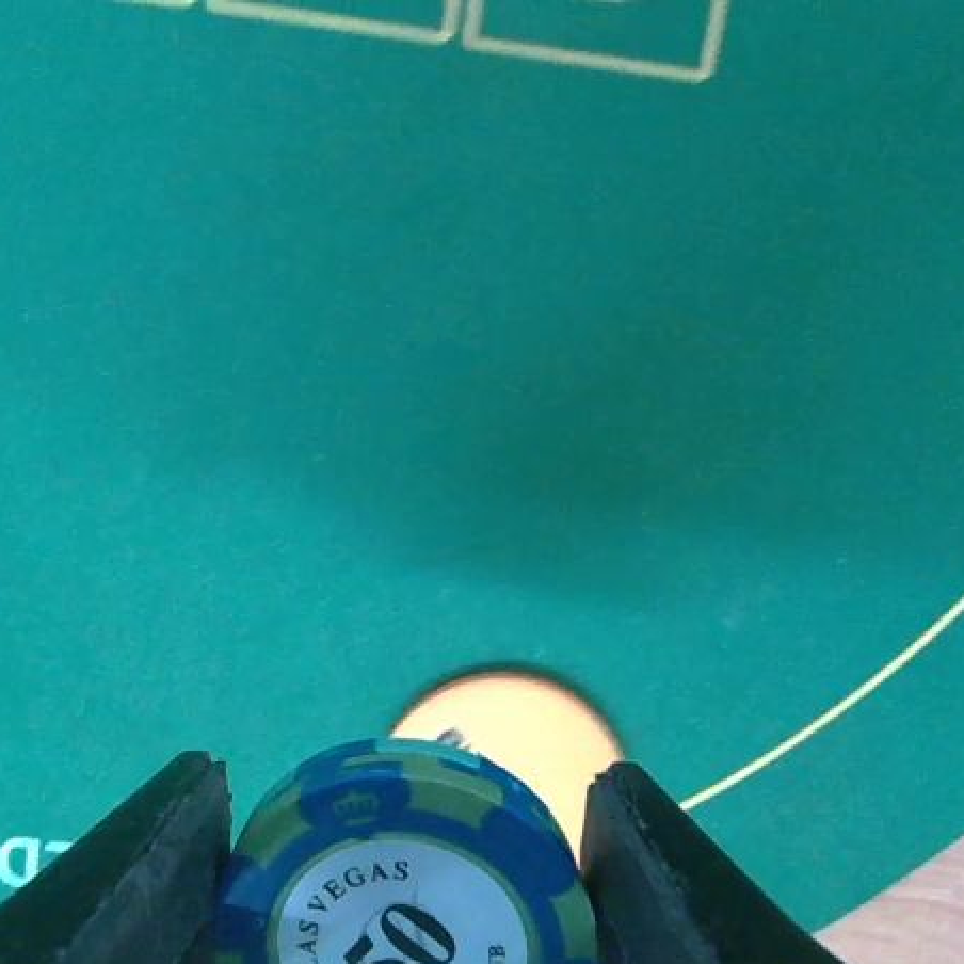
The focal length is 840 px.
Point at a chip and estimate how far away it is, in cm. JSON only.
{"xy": [399, 884], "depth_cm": 8.4}
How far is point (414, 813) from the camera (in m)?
0.083
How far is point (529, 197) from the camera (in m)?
0.148
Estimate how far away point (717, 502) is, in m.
0.154
